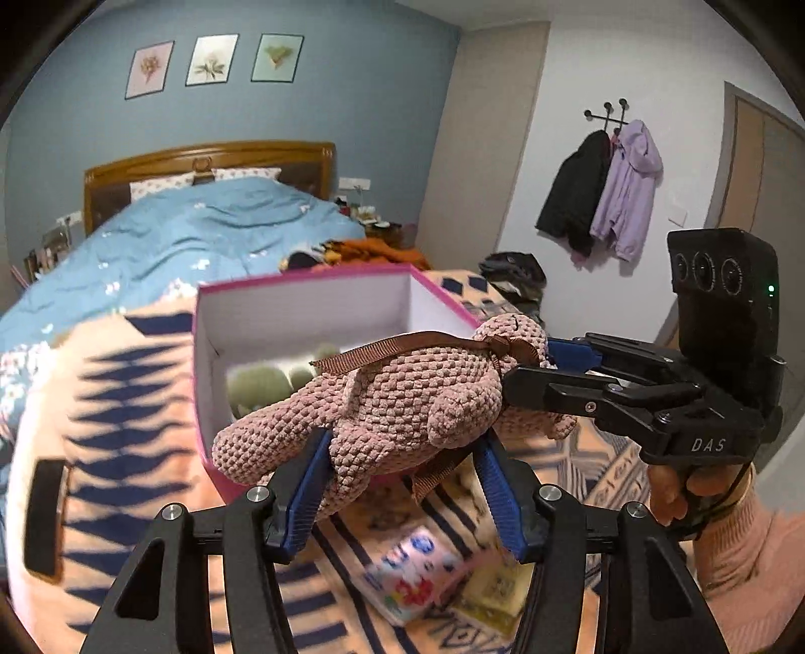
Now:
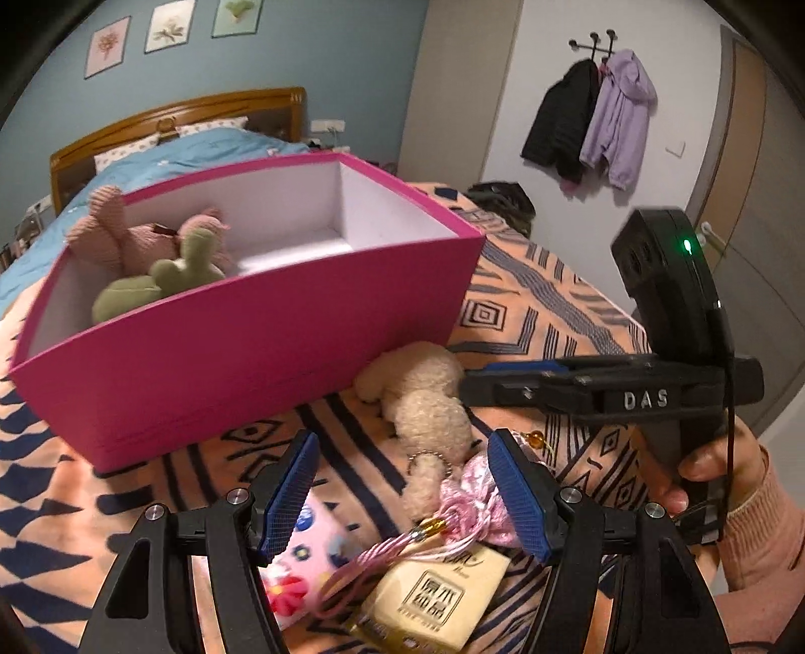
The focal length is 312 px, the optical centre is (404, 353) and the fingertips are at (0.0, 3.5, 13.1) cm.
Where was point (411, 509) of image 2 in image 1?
[482, 539]
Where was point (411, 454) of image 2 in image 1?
[479, 507]
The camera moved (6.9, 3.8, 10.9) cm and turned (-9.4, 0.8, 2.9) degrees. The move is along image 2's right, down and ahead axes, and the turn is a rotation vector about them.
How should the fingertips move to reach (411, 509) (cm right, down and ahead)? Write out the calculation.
In image 1: (482, 539)
Lens distortion: too large to triangulate
Estimated depth ≈ 14.6 cm
Right of the camera ≈ 0.4 cm
Down from the camera ≈ 8.1 cm
Offset = (right, down, depth) - fingertips = (0.4, 8.1, 14.6) - (0.0, 3.5, 13.1) = (0.4, 4.6, 1.5) cm
Would closing now pinch that exact spot? no
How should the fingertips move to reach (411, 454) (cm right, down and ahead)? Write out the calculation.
In image 1: (479, 507)
Lens distortion: too large to triangulate
Estimated depth ≈ 16.7 cm
Right of the camera ≈ 0.4 cm
Down from the camera ≈ 5.6 cm
Offset = (right, down, depth) - fingertips = (0.4, 5.6, 16.7) - (0.0, 3.5, 13.1) = (0.4, 2.1, 3.6) cm
Would closing now pinch that exact spot? no
